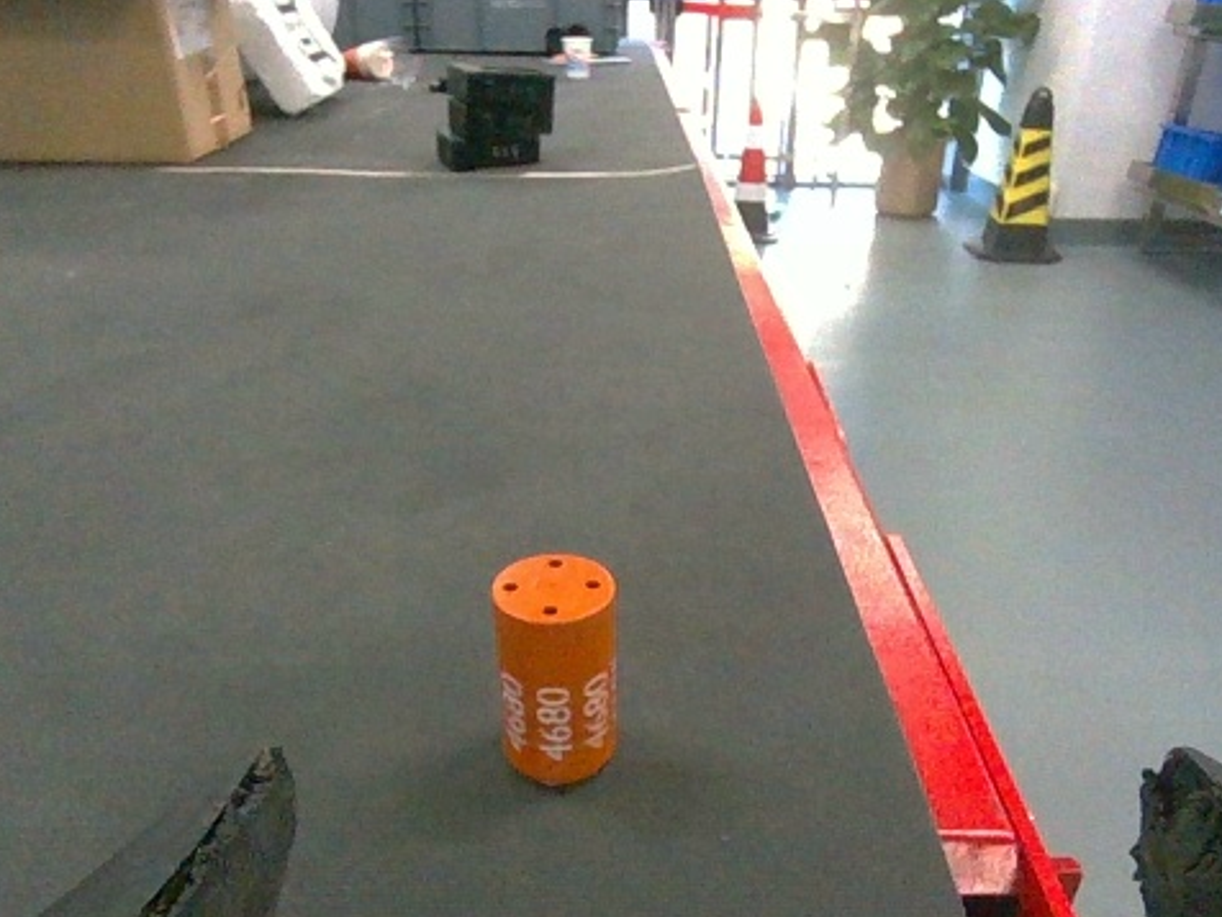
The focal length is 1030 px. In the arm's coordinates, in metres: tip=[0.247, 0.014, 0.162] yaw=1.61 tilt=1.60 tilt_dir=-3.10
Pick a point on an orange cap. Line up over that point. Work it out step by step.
Orange cap: pixel (553, 666)
Going straight down, the gripper lands: below the image
Error right in the image ≈ -0.035 m
Error up in the image ≈ 0.220 m
Image right, in the arm's axes = (cos(yaw), sin(yaw)) = (cos(1.61), sin(1.61)) = (-0.039, 0.999)
Image up, in the arm's axes = (-sin(yaw), cos(yaw)) = (-0.999, -0.039)
Move = error right × image right + error up × image up = -0.035 × (-0.039, 0.999) + 0.220 × (-0.999, -0.039) = (-0.218, -0.044) m
New position = tip + move = (0.247, 0.014) + (-0.218, -0.044) = (0.029, -0.030) m
Distance to move = √((-0.218)² + (-0.044)²) = 0.222 m
Lined up before the move (within 0.02 m)? 0.222 ≥ 0.02, so no
